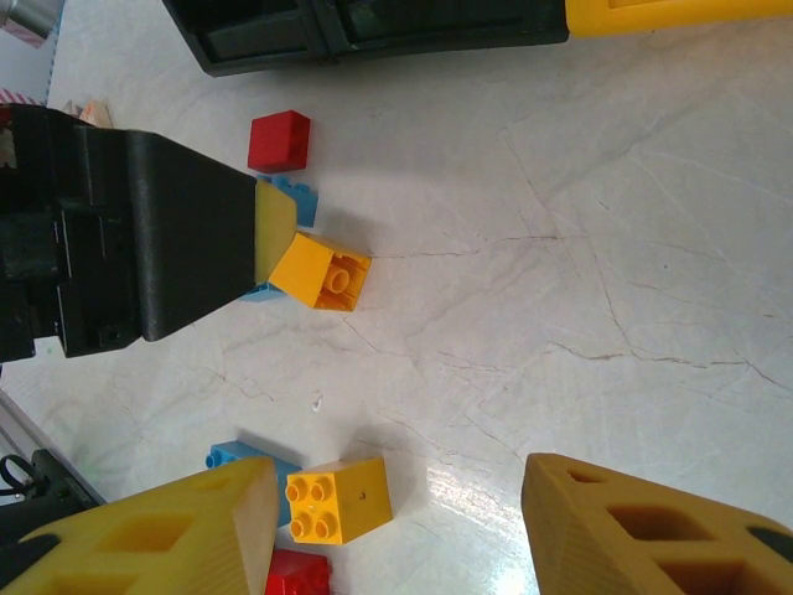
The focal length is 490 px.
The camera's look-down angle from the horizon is 55 deg.
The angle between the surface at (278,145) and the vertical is 89 deg.
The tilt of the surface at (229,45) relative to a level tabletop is 55 deg.
